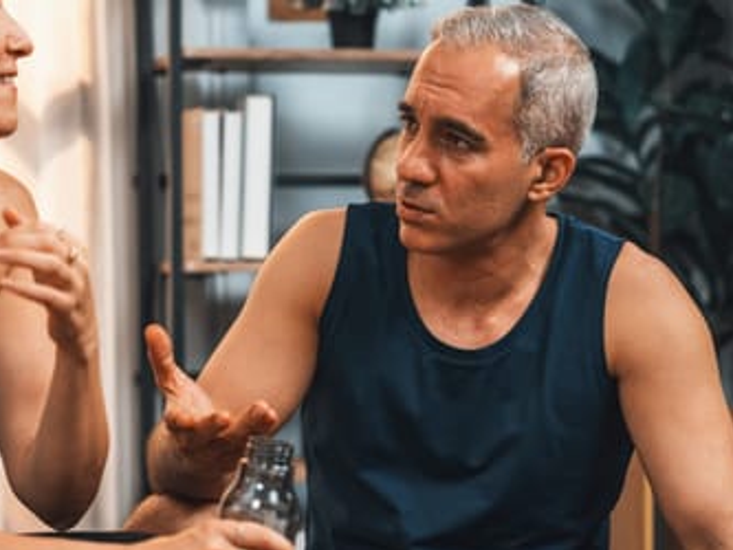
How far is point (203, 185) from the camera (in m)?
3.254
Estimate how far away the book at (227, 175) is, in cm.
326.0
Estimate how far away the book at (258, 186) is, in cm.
325.8
